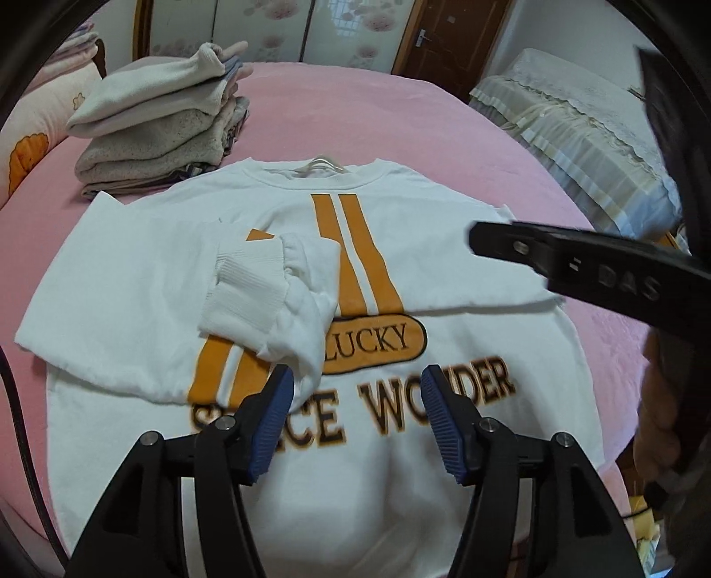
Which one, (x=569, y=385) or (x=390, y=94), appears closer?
(x=569, y=385)

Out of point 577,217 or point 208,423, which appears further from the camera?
point 577,217

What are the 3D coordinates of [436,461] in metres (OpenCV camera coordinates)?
(0.053, 0.102, 0.148)

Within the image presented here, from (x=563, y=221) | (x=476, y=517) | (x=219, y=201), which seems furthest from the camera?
(x=563, y=221)

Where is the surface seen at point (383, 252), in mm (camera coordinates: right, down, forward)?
(27, -44, 238)

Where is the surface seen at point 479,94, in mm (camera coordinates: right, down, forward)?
(891, -1476, 1364)

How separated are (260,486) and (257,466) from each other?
0.276 feet

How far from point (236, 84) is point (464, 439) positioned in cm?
51.8

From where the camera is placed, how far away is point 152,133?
0.707 ft

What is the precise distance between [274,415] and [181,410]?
9.3 centimetres

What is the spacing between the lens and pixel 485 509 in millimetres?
43

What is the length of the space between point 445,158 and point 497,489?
49.5cm

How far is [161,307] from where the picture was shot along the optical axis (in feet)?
0.547

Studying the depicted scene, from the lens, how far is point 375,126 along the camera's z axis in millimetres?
450

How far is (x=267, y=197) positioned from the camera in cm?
25.2

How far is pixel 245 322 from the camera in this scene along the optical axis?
0.500ft

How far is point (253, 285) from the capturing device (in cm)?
15.7

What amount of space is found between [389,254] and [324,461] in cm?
17.5

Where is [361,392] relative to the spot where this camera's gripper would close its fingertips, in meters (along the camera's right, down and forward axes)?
(0.005, 0.022, 0.036)

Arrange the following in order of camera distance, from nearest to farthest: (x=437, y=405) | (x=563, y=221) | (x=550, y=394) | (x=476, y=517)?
1. (x=476, y=517)
2. (x=437, y=405)
3. (x=550, y=394)
4. (x=563, y=221)

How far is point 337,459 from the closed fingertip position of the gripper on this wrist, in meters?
0.058

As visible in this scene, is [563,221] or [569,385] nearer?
[569,385]

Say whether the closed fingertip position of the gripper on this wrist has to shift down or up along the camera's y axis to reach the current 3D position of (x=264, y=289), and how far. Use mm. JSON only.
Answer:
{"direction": "up", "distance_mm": 43}

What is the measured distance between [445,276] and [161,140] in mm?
360

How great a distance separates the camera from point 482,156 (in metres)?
0.490

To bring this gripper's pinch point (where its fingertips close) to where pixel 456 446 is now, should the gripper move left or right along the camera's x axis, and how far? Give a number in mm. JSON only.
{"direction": "right", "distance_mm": 31}

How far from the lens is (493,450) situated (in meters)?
0.061
